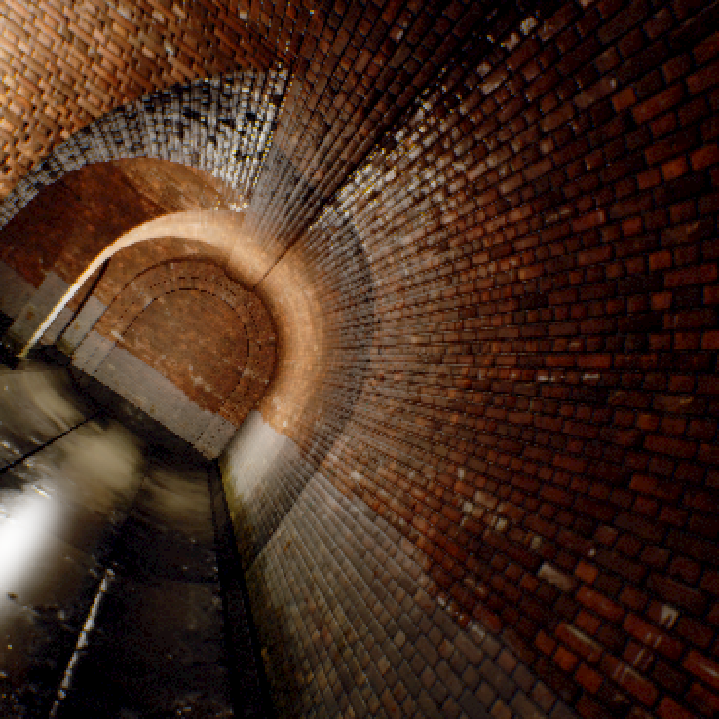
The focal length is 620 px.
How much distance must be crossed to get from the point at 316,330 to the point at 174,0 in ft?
21.0

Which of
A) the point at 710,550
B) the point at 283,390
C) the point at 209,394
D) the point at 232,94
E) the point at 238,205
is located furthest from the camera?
the point at 209,394

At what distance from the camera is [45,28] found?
5.50 meters

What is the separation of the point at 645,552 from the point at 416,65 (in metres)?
2.93

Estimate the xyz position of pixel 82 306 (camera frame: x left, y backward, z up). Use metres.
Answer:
(7.09, -15.15, 1.34)

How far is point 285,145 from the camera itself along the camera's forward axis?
20.0 ft

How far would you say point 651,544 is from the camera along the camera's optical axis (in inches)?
108

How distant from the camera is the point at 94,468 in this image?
1012 cm

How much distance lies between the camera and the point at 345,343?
8.83m

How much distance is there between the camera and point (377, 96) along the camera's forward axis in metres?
4.41

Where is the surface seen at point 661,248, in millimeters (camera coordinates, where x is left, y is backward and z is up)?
(-1341, -3036, 499)

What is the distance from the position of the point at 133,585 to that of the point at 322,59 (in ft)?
17.9

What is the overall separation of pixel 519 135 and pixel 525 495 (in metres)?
2.07

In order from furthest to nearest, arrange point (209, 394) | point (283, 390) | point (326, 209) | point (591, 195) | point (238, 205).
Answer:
point (209, 394) > point (283, 390) > point (238, 205) > point (326, 209) > point (591, 195)

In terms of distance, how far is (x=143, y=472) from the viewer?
40.4 ft

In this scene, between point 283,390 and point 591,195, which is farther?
point 283,390

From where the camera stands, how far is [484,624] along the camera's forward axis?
11.0 feet

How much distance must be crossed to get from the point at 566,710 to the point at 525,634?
46 centimetres

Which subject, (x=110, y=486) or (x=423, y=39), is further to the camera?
(x=110, y=486)

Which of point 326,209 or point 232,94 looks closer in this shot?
point 232,94

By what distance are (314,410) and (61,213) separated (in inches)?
411

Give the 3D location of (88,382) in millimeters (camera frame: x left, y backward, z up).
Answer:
(6989, -15236, -601)

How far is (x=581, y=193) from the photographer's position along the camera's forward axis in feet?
11.4
